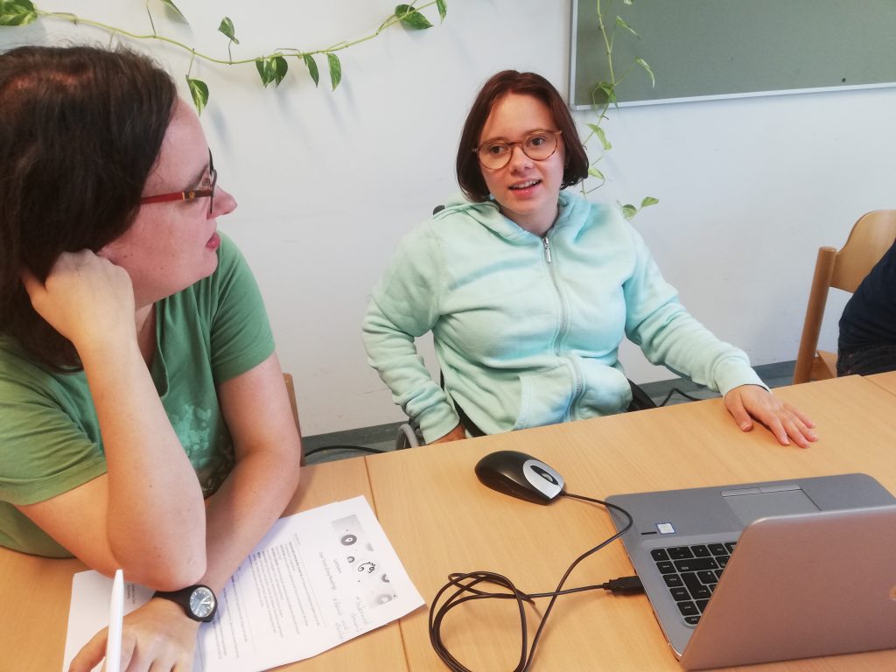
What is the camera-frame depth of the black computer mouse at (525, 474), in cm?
91.9
